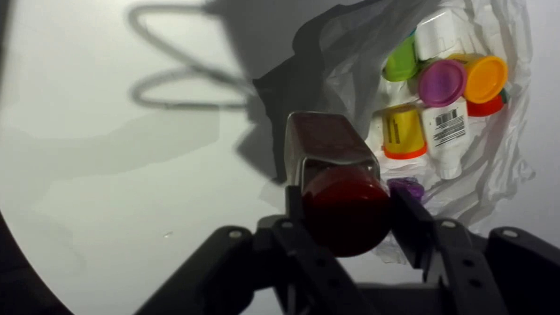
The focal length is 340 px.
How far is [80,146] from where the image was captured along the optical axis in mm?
383

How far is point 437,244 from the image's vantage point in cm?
10.9

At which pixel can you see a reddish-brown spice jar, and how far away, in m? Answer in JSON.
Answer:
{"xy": [330, 133], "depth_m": 0.208}

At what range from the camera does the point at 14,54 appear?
33.3 cm

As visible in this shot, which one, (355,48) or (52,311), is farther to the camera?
(52,311)

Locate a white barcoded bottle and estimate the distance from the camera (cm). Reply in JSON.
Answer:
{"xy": [447, 133], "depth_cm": 41.3}

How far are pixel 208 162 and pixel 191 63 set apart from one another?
0.388ft

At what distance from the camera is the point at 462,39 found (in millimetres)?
389

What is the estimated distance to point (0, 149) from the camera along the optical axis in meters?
0.372

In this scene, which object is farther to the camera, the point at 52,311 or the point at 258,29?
the point at 52,311

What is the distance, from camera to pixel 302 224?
12.9cm

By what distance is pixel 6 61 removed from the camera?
0.335 m

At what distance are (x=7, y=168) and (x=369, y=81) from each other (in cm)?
39.3

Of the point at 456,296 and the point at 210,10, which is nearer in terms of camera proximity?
the point at 456,296

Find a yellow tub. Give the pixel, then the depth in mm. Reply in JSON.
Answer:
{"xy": [404, 130], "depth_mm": 397}

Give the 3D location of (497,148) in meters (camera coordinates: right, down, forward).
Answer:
(0.257, -0.011, 0.404)

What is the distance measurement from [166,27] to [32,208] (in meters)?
0.266

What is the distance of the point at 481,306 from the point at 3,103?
0.433 meters

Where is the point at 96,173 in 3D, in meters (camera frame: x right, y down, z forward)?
(-0.212, 0.018, 0.401)

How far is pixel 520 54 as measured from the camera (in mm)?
357
